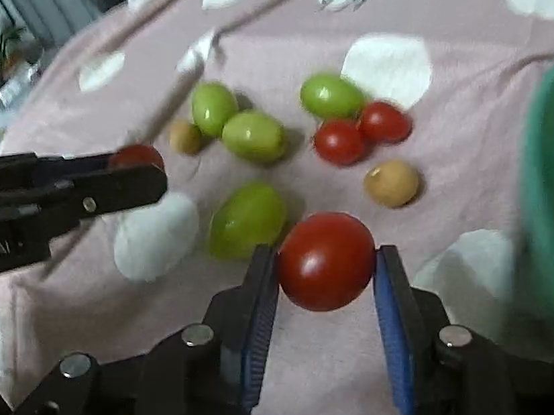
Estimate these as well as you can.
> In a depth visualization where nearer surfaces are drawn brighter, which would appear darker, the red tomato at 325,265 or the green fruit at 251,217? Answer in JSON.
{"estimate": "the green fruit"}
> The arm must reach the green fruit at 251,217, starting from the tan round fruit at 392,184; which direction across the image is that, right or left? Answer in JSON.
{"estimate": "left"}
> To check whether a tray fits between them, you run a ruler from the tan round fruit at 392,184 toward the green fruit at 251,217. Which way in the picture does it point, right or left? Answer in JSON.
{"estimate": "left"}
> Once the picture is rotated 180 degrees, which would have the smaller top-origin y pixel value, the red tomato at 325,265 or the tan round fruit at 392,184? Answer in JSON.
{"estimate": "the red tomato"}
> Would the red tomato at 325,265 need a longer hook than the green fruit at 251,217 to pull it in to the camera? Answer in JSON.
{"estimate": "no"}
